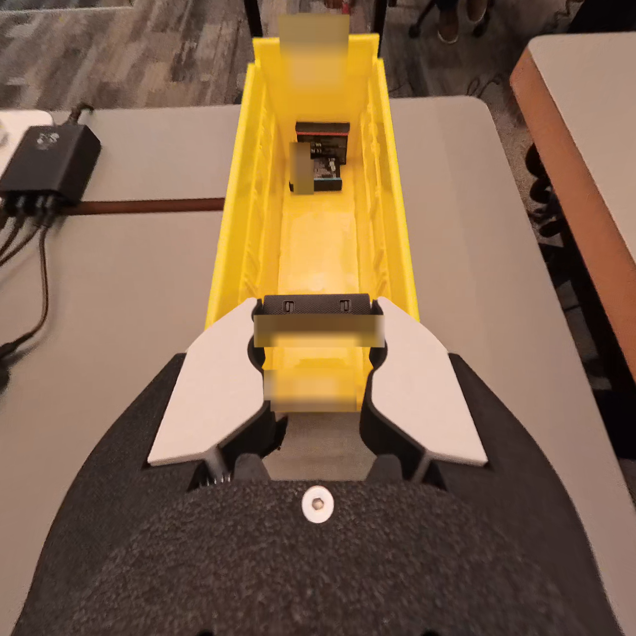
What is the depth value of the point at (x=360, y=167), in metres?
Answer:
~0.271 metres
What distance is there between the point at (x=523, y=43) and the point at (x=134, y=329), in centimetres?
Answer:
~249.5 centimetres
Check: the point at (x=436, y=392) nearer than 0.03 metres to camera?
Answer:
nope
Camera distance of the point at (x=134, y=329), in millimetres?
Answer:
~244 millimetres
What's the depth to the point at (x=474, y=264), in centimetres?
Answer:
~25.9 centimetres
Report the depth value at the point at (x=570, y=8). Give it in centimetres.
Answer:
~167.1 centimetres
